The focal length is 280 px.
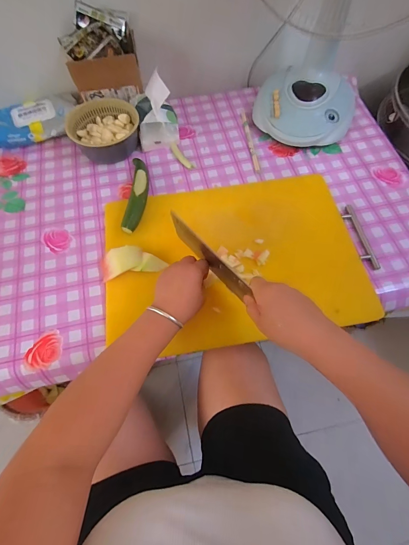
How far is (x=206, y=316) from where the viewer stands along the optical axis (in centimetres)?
49.1

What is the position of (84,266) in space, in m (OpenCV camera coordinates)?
(-0.230, -0.011, 0.541)

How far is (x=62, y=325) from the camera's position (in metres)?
0.493

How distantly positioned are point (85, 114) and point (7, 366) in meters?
0.564

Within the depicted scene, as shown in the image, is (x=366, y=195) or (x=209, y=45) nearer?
(x=366, y=195)

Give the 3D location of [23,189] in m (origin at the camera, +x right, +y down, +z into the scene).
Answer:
(-0.401, -0.183, 0.624)

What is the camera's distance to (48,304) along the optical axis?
0.510 meters

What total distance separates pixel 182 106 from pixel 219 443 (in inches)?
31.75

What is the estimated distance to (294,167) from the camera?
648 mm

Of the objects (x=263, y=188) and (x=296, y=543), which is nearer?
(x=296, y=543)

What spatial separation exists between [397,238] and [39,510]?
670mm

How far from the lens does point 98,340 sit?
1.583ft

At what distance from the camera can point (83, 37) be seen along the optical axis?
562mm

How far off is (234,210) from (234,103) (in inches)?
13.87

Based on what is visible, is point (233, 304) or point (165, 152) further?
point (165, 152)

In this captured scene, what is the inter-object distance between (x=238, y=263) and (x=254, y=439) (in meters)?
0.353

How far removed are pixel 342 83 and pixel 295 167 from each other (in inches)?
10.24

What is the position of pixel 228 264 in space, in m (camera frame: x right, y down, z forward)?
(0.044, -0.015, 0.524)

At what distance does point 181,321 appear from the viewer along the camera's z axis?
41.9 cm

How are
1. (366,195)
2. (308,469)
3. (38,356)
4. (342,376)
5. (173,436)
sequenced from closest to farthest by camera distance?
1. (342,376)
2. (38,356)
3. (308,469)
4. (366,195)
5. (173,436)

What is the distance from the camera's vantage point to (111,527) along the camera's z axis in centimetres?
27.1

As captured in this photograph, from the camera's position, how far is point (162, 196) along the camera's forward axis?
596 millimetres

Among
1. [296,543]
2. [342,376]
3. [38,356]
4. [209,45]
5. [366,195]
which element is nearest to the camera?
[296,543]
